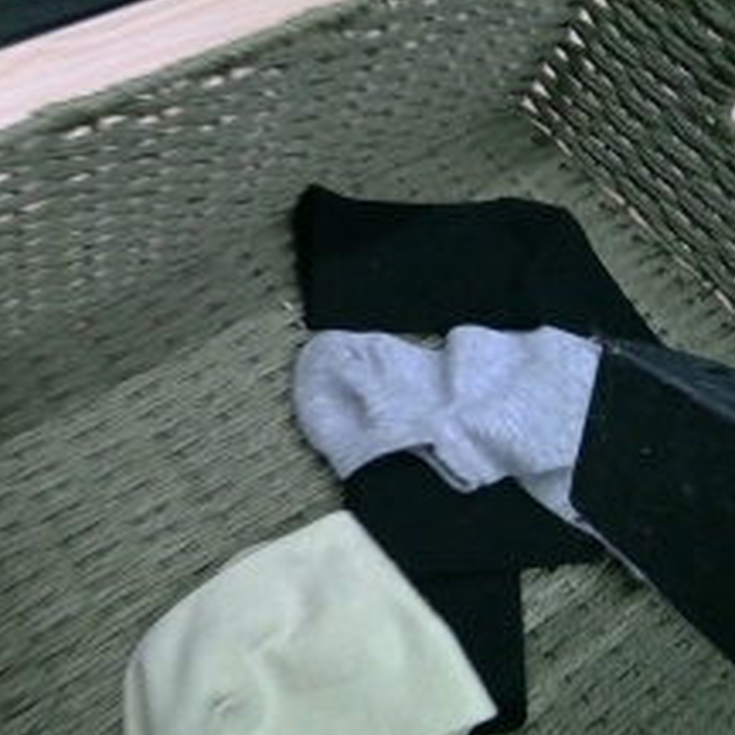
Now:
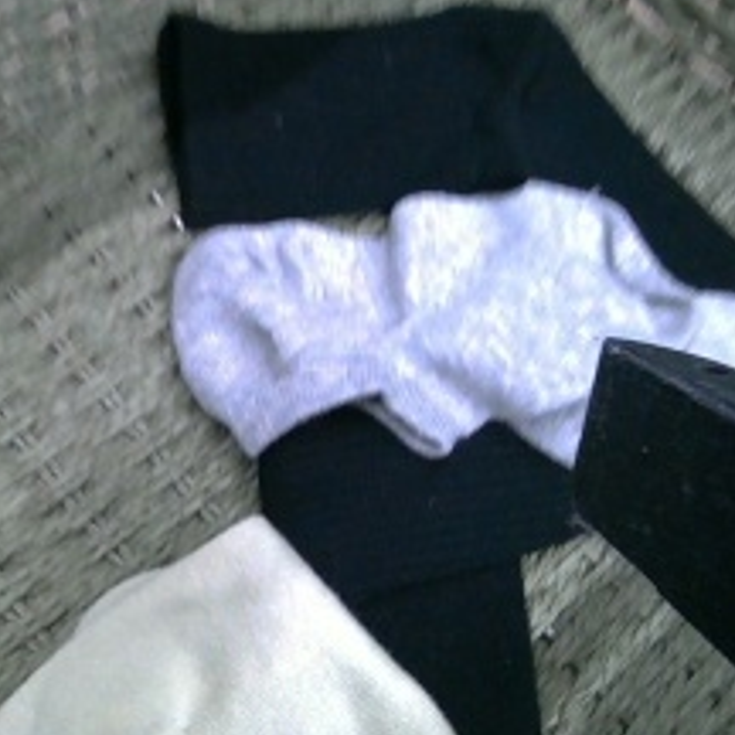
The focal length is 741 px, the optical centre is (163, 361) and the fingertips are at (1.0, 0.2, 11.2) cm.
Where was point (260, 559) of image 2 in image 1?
[347, 535]
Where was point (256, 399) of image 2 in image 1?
[349, 441]
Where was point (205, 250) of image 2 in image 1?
[322, 341]
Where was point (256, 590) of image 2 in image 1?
[344, 553]
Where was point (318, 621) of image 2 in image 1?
[383, 575]
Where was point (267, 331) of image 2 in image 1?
[359, 397]
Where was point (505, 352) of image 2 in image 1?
[517, 430]
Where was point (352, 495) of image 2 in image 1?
[408, 510]
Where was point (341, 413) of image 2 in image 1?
[405, 456]
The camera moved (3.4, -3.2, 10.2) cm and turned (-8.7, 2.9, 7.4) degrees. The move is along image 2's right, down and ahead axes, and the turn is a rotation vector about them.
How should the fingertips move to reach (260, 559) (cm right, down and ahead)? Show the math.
Match in image 1: (347, 535)
Lens distortion: small
Without the rotation = (347, 535) rotated by (8.7, -2.9, -7.4) degrees = (317, 397)
Shift in y = 397 - 559 = -162 px
Pixels from centre = 397 - 361 = 36 px
Depth = (focal length * move down - pixels from centre * move ahead) / shift = (741 * (-3.2) - 36 * 10.2) / (-162) = (-2371.2 - 367.2) / (-162) = -2738.4 / (-162) = 16.9 cm
Right of the camera = (x - centre x) * depth / focal length = (260 - 163) * 16.9 / 741 = 2.2 cm
Down from the camera = (y - centre y) * depth / focal length = (559 - 361) * 16.9 / 741 = 4.5 cm
Offset = (right, down, depth) - fingertips = (2.2, 4.5, 16.9) - (1.0, 0.2, 11.2) = (1.2, 4.3, 5.7) cm
Between the fingers? no
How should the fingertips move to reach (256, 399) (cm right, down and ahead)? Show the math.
Match in image 1: (349, 441)
Lens distortion: small
Without the rotation = (349, 441) rotated by (8.7, -2.9, -7.4) degrees = (311, 306)
Shift in y = 306 - 399 = -93 px
Pixels from centre = 306 - 361 = -55 px
Depth = (focal length * move down - pixels from centre * move ahead) / shift = (741 * (-3.2) - (-55) * 10.2) / (-93) = (-2371.2 - (-561)) / (-93) = -1810.2 / (-93) = 19.5 cm
Right of the camera = (x - centre x) * depth / focal length = (256 - 163) * 19.5 / 741 = 2.4 cm
Down from the camera = (y - centre y) * depth / focal length = (399 - 361) * 19.5 / 741 = 1.0 cm
Offset = (right, down, depth) - fingertips = (2.4, 1.0, 19.5) - (1.0, 0.2, 11.2) = (1.4, 0.8, 8.3) cm
Between the fingers? no
